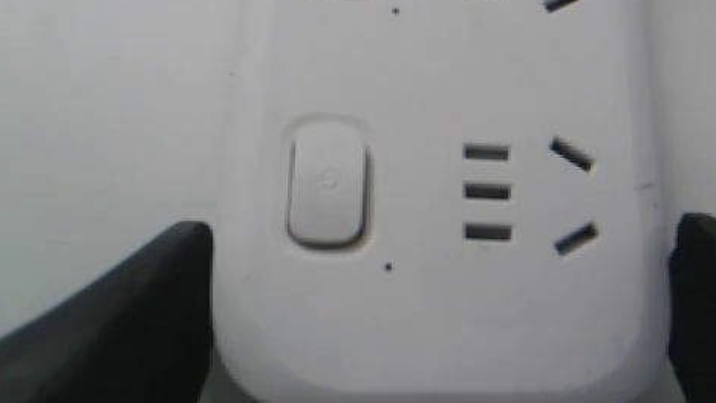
**Which vertical adjustment, up or down in the camera picture, aims the jaws straight at the power strip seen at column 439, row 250?**
up

